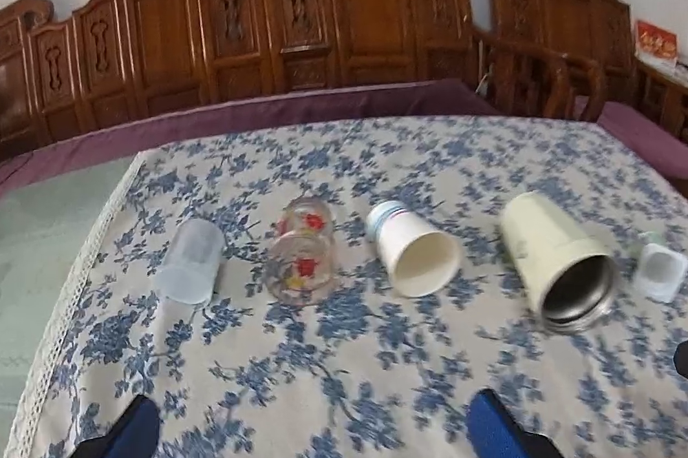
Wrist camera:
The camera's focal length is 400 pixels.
To give the white paper cup at x=414, y=251 more sideways clearance from the cream steel-lined tumbler, which way should the white paper cup at x=414, y=251 be slid in the image, left or right? Answer: Left
Starting at the frosted plastic cup at x=191, y=264 in the picture, which horizontal direction leads toward the cream steel-lined tumbler, right or left? Answer: Right
From the camera's view, is the claim 'the white paper cup at x=414, y=251 is not left of the frosted plastic cup at x=191, y=264' mistaken? Answer: No
